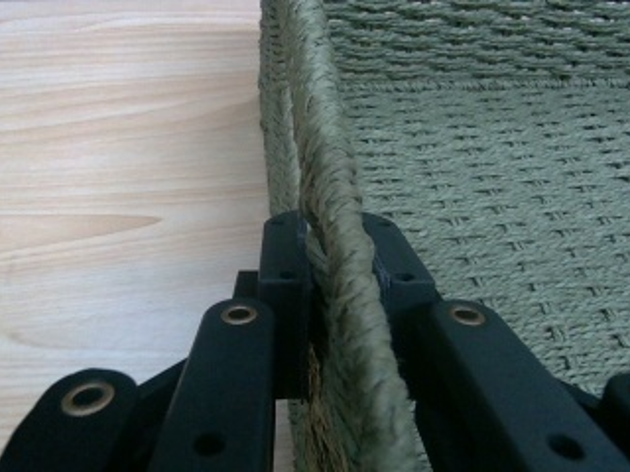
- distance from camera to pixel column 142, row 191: 20.2 cm
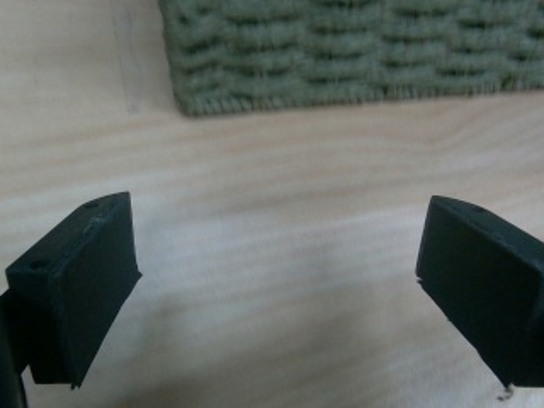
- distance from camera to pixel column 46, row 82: 15.4 cm
